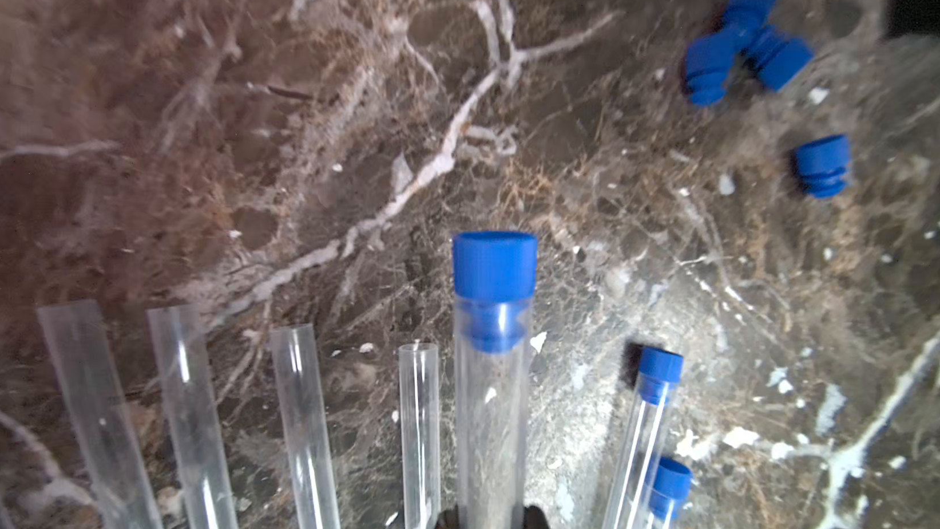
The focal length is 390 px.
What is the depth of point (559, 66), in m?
0.150
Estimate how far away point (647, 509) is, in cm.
16.1
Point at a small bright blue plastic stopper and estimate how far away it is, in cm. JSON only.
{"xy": [661, 364], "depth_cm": 15.0}
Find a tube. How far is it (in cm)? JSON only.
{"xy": [74, 328], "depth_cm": 14.7}
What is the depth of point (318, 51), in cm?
14.4
